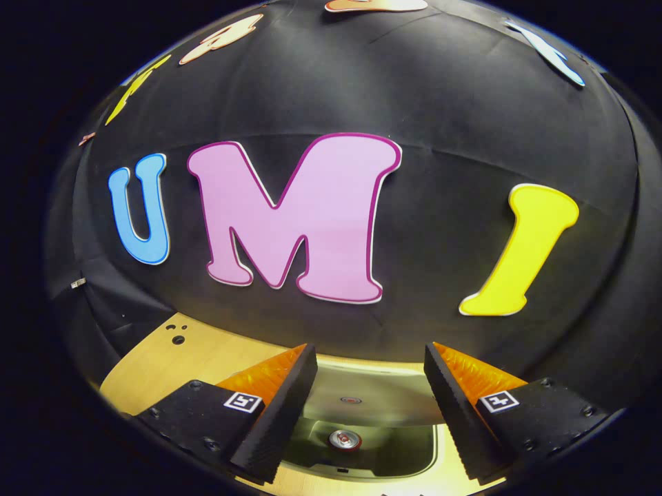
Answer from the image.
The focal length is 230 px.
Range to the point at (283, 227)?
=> Somewhere near 334 mm.
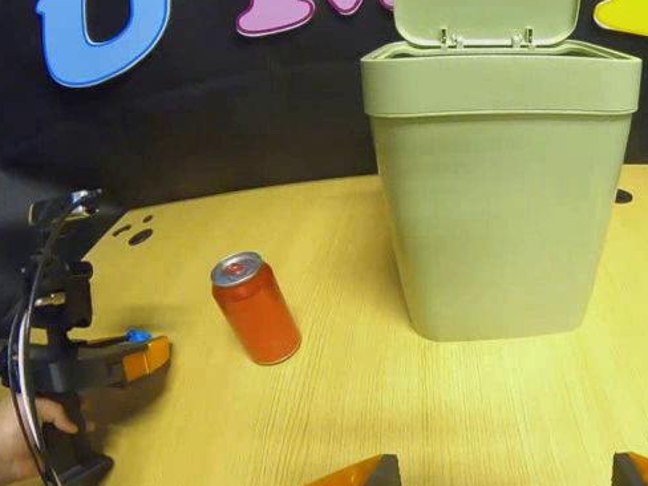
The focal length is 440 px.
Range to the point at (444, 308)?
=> Somewhere near 371 mm.
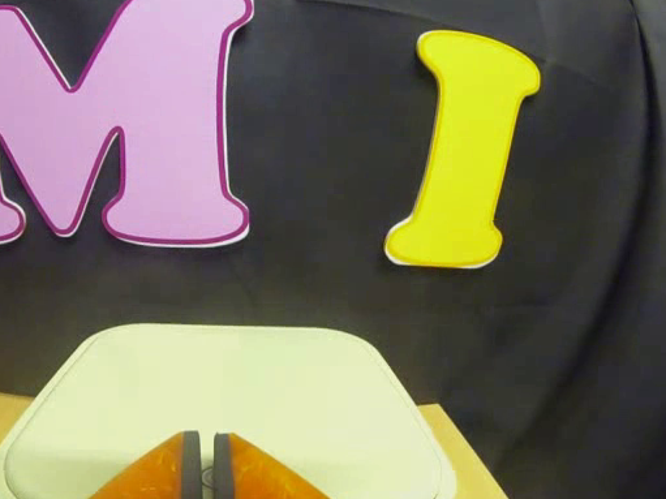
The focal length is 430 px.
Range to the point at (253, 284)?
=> Somewhere near 442 mm.
